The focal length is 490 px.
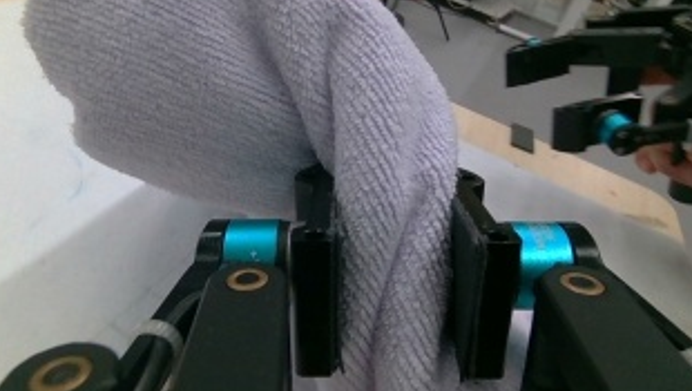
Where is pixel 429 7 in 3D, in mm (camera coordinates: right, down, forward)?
(534, -1201, 3067)

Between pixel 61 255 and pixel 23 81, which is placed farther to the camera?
pixel 23 81

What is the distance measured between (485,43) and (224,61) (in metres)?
2.93

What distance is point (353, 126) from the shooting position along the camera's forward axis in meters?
0.09

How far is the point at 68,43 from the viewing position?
0.10 metres

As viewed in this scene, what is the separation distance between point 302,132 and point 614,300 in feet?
0.21

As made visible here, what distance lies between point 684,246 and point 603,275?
31.6 cm

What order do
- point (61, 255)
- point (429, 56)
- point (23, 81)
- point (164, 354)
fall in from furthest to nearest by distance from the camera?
point (429, 56)
point (23, 81)
point (61, 255)
point (164, 354)

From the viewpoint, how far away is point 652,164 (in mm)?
303

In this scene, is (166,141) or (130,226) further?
(130,226)

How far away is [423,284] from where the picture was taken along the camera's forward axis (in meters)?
0.09

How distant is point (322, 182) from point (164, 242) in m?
0.14

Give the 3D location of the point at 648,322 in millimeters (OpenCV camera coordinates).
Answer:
(38, 16, 62)

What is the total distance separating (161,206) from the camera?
0.23m

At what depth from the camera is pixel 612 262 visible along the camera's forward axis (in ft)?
0.95

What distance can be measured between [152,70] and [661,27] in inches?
11.18

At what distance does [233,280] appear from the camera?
7.0 centimetres

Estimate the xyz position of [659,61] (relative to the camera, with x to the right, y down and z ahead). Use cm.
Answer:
(17.1, -7.3, 26.4)

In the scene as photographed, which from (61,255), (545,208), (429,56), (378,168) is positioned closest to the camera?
(378,168)

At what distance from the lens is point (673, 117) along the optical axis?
0.22 m

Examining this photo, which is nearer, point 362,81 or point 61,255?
point 362,81

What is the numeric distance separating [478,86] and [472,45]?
0.56 m

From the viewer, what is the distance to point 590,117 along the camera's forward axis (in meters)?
0.24
